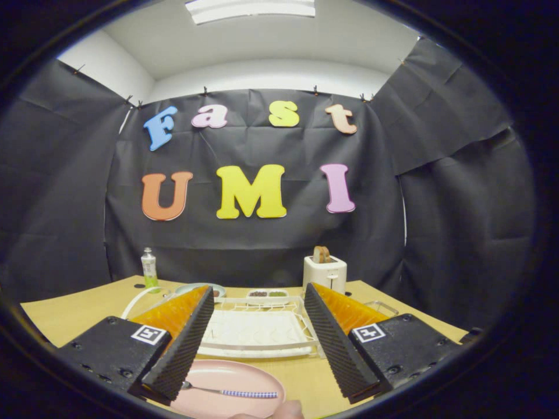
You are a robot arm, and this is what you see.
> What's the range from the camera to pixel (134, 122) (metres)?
~0.828 m
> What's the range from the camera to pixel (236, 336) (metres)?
~0.316 m
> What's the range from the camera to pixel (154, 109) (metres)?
~0.883 m
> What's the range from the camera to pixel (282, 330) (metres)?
~0.356 m
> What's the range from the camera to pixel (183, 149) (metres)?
~0.885 m
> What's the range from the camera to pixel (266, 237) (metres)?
~0.870 m
